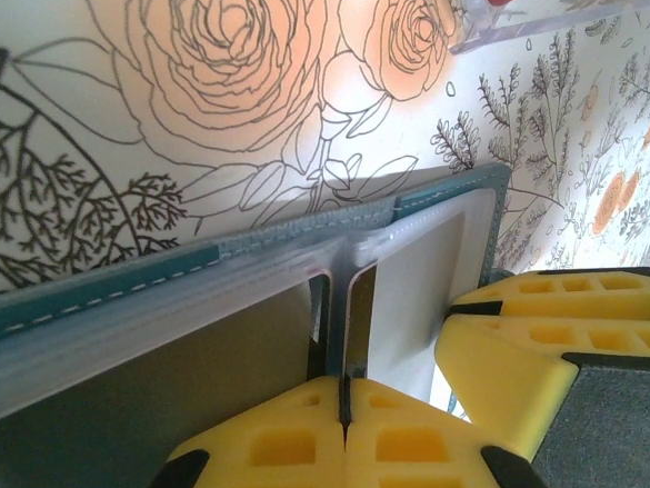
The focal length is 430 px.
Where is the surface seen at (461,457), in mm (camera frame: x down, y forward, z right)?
(30, 60, 19)

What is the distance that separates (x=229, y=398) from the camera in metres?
0.08

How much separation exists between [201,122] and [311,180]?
0.03m

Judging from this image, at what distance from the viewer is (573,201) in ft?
0.66

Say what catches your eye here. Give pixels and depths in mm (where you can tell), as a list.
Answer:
- tan card [143,386]: 65 mm
- clear tray [499,13]

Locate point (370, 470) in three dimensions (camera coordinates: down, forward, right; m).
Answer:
(0.030, 0.057, 0.006)

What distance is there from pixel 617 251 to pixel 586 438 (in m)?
0.28

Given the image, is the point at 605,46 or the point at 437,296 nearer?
the point at 437,296

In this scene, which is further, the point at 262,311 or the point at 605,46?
the point at 605,46

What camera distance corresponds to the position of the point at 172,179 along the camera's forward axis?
0.212ft

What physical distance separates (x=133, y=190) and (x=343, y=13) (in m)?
0.05

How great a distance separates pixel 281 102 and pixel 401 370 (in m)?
0.08

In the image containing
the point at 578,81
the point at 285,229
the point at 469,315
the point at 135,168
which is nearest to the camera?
the point at 135,168

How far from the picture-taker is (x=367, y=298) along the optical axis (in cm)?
9.4

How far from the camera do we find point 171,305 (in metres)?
0.07

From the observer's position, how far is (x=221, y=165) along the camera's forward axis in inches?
2.72

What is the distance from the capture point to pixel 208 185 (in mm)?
69

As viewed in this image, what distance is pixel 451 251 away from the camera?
0.12 metres
